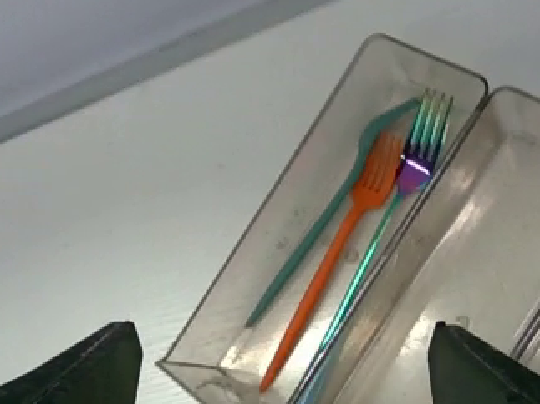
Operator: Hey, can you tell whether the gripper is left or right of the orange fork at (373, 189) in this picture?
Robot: Left.
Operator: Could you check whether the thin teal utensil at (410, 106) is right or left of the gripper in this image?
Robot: Right.
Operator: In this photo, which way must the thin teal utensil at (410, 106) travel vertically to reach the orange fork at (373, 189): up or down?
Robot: Down.
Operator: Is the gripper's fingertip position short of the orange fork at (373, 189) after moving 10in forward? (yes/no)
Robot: No.
